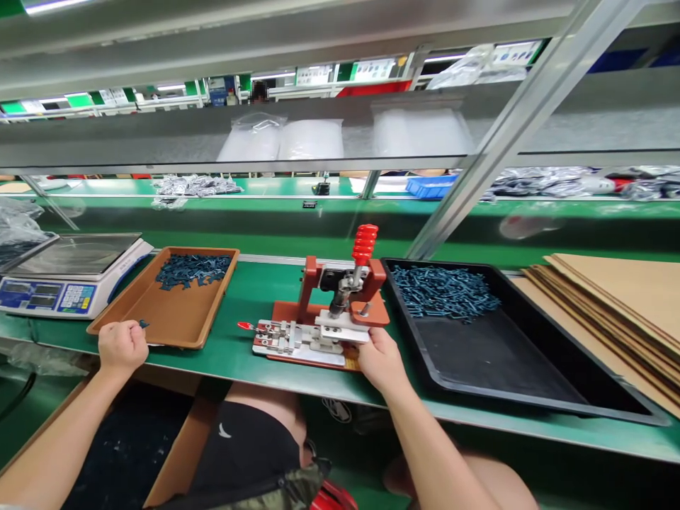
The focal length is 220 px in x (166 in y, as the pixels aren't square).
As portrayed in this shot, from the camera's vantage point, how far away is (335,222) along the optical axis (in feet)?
4.794

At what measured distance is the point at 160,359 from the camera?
0.349 meters

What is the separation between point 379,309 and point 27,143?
1.153 metres

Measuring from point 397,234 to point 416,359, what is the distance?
1300mm

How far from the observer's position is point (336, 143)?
1.674 feet

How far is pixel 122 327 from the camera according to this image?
283mm

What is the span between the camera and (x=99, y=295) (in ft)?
1.175

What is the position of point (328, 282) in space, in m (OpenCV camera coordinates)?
(-0.017, 0.056, 0.364)

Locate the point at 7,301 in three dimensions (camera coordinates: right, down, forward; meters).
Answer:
(-0.780, 0.156, 0.276)

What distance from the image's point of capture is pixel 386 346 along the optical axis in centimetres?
40.6

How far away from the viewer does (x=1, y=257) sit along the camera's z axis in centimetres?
31.8

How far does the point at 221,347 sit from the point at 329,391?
216mm

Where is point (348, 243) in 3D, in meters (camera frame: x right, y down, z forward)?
(0.045, -0.099, 1.576)

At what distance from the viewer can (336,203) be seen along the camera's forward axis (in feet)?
4.235

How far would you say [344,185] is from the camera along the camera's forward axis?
1.515 m
